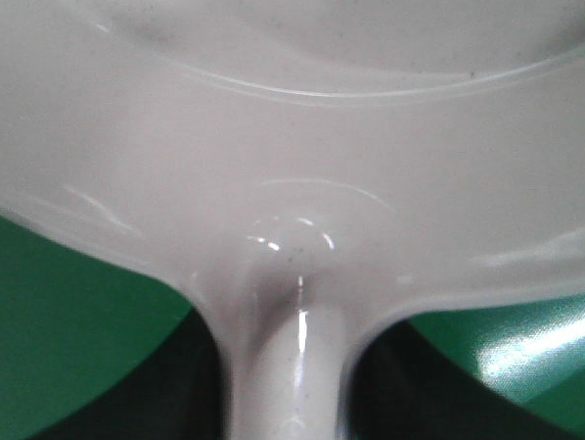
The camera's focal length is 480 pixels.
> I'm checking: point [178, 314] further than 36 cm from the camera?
no
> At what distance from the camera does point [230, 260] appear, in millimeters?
The range from the camera to point [230, 260] is 104 mm.
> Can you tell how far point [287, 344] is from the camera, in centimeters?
In camera coordinates, point [287, 344] has a depth of 9.2 cm.
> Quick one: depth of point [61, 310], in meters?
The camera is separated from point [61, 310] by 0.230 m.
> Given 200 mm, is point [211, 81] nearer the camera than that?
yes
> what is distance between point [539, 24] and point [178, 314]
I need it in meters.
Measured in 3D, the distance from point [539, 24] to point [178, 314] is 0.150 m.
